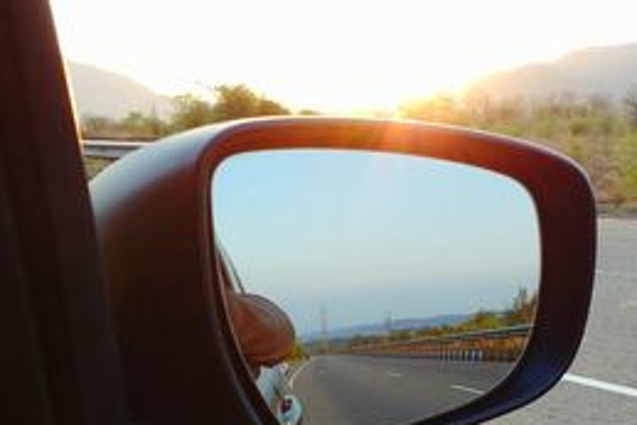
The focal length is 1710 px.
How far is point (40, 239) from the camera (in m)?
0.71
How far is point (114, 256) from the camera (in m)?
0.73
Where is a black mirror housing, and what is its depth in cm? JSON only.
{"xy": [195, 315], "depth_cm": 73.0}
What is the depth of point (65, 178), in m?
0.71
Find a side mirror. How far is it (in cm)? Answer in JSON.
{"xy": [338, 291], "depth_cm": 83.6}
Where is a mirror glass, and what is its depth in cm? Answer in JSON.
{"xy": [372, 283], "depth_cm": 86.8}
